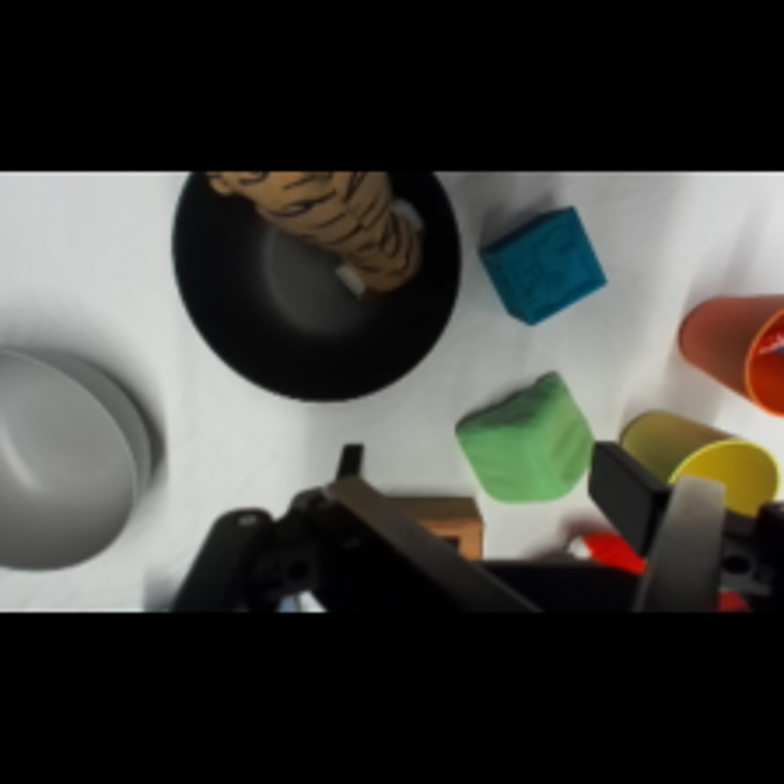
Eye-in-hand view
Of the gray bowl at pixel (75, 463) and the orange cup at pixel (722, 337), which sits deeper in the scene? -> the gray bowl
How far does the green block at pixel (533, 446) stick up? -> approximately 48 millimeters
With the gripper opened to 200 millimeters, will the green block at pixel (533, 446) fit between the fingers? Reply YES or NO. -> YES
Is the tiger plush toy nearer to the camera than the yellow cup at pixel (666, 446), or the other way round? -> the tiger plush toy
